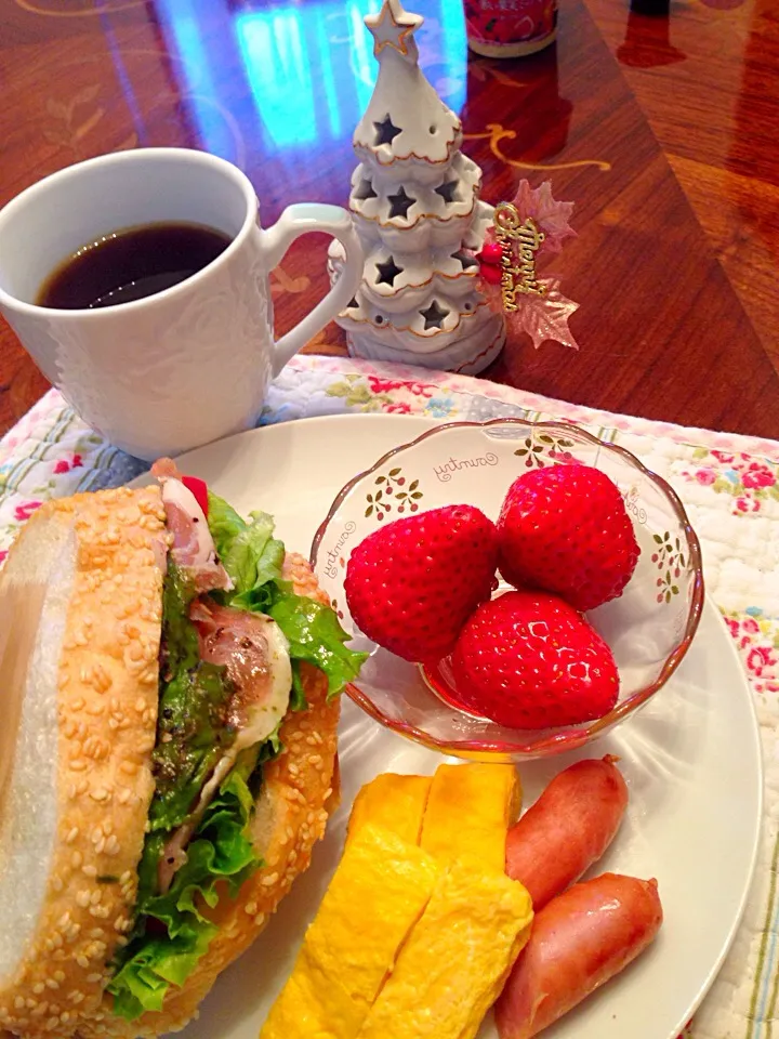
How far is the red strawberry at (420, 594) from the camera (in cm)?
29.8
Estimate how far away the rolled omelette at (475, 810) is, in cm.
27.4
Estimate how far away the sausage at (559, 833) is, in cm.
27.2
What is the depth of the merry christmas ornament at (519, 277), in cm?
35.9
